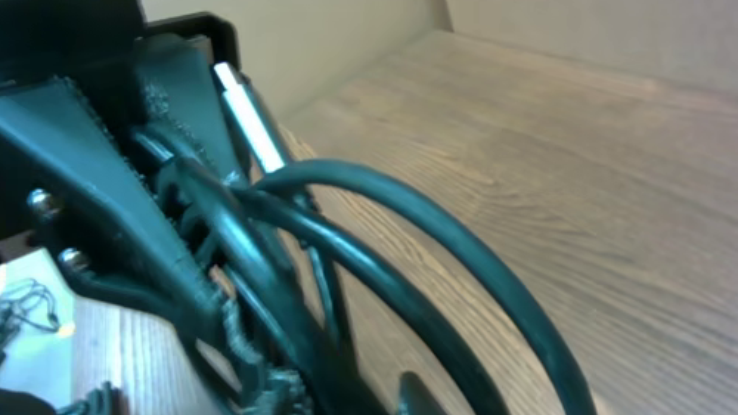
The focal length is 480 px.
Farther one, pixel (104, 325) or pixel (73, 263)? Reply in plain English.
Pixel (104, 325) is farther.
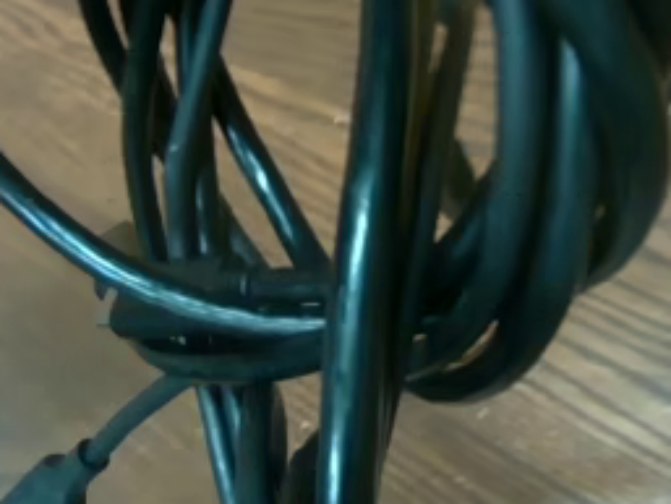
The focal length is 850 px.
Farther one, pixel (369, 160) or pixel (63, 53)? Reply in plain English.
Pixel (63, 53) is farther.
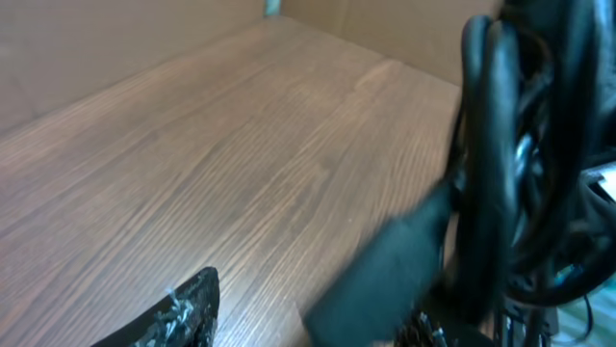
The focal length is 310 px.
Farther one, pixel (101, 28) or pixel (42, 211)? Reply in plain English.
Pixel (101, 28) is farther.
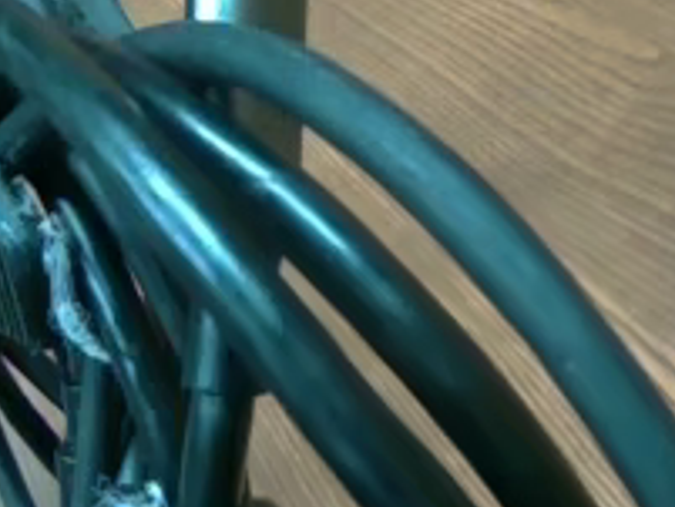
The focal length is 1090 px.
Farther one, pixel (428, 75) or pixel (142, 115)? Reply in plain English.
Pixel (428, 75) is farther.
